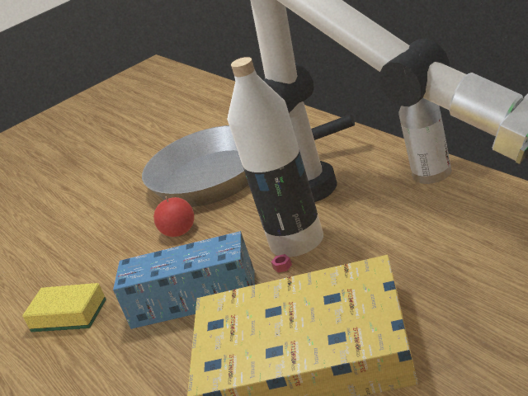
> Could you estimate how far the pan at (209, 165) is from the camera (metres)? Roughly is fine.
1.7 meters
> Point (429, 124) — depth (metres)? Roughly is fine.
1.4 meters
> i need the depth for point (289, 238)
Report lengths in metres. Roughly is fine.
1.3 meters
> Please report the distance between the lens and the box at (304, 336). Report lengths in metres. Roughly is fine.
1.1 meters
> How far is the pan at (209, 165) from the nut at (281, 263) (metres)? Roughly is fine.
0.4 meters
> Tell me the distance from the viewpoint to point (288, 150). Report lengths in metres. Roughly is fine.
1.3 meters
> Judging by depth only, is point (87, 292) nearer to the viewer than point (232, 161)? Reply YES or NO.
YES
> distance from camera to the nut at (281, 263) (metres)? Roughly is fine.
1.3 meters
